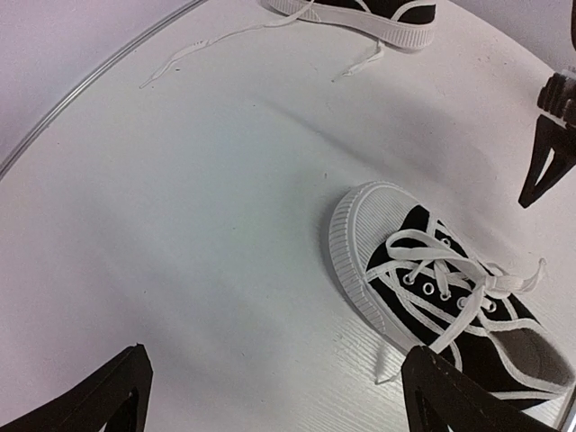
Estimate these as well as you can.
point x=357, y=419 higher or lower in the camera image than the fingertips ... lower
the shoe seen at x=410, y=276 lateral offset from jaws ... right by 9.1 cm
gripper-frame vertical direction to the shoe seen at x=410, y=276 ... down
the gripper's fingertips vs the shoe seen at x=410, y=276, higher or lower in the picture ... lower
